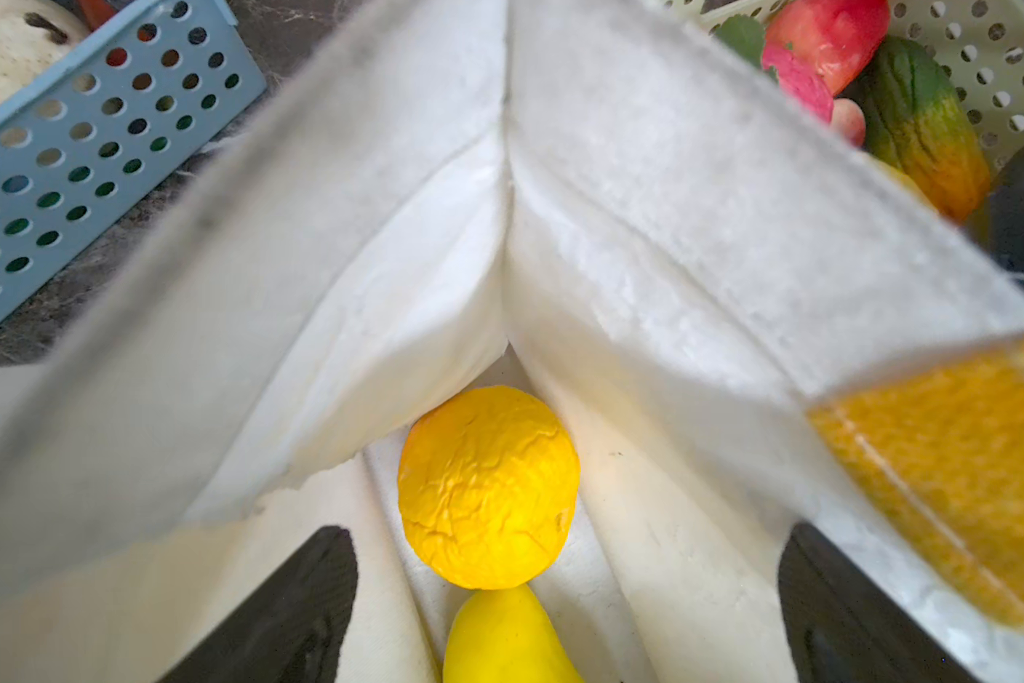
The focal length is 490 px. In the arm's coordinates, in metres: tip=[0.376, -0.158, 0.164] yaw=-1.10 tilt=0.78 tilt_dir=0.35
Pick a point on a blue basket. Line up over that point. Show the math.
Blue basket: pixel (11, 198)
Where the gripper would land: (533, 508)
Gap right in the picture ~ -0.209 m
Gap up in the picture ~ 0.111 m
Picture right, in the arm's axes = (cos(yaw), sin(yaw)) = (cos(-1.10), sin(-1.10)) = (0.454, -0.891)
Picture up, in the arm's axes = (-sin(yaw), cos(yaw)) = (0.891, 0.454)
Move = gap right * picture right + gap up * picture up = -0.209 * (0.454, -0.891) + 0.111 * (0.891, 0.454) = (0.004, 0.237) m
Target = tip + move = (0.376, -0.158) + (0.004, 0.237) = (0.380, 0.079) m
Distance to move = sqrt(0.004**2 + 0.237**2) = 0.237 m
Already lined up (within 0.02 m)? 0.237 >= 0.02, so no
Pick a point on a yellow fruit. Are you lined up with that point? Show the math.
Yellow fruit: pixel (491, 465)
Where the gripper would land: (533, 508)
Gap right in the picture ~ -0.015 m
Gap up in the picture ~ 0.014 m
Picture right, in the arm's axes = (cos(yaw), sin(yaw)) = (cos(-1.10), sin(-1.10)) = (0.454, -0.891)
Picture up, in the arm's axes = (-sin(yaw), cos(yaw)) = (0.891, 0.454)
Move = gap right * picture right + gap up * picture up = -0.015 * (0.454, -0.891) + 0.014 * (0.891, 0.454) = (0.006, 0.020) m
Target = tip + move = (0.376, -0.158) + (0.006, 0.020) = (0.382, -0.138) m
Distance to move = sqrt(0.006**2 + 0.020**2) = 0.021 m
Lined up (within 0.02 m)? 0.021 >= 0.02, so no
